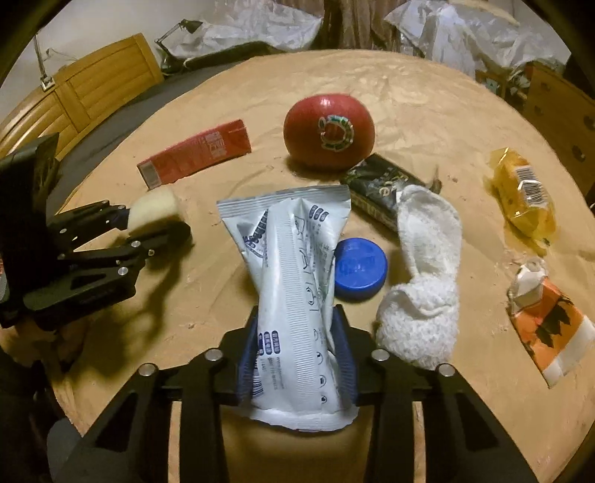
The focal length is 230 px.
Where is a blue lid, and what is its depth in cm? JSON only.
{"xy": [361, 273], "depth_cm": 12.1}
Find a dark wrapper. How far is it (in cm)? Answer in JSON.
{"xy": [383, 186], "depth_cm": 13.9}
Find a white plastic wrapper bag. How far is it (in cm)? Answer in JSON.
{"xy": [294, 275], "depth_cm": 8.6}
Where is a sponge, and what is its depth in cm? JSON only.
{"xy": [154, 212], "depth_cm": 13.3}
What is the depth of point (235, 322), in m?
0.128
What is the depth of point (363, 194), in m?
0.143
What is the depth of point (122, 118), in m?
0.647
